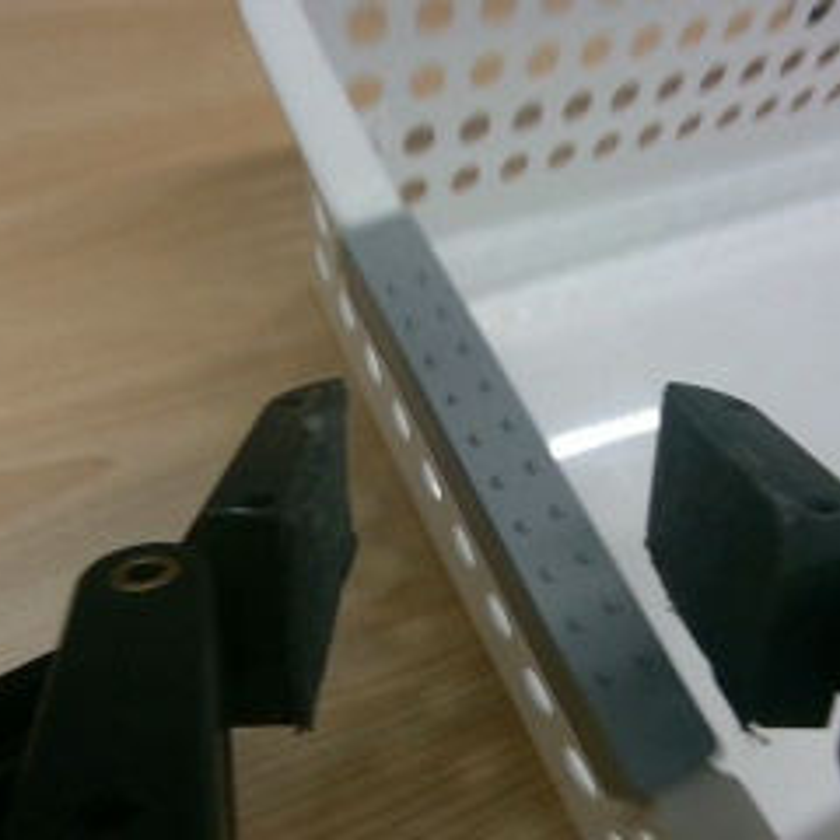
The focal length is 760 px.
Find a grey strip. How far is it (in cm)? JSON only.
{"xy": [631, 712], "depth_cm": 7.3}
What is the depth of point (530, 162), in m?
0.204
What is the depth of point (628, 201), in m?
0.232
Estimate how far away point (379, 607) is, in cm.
16.3
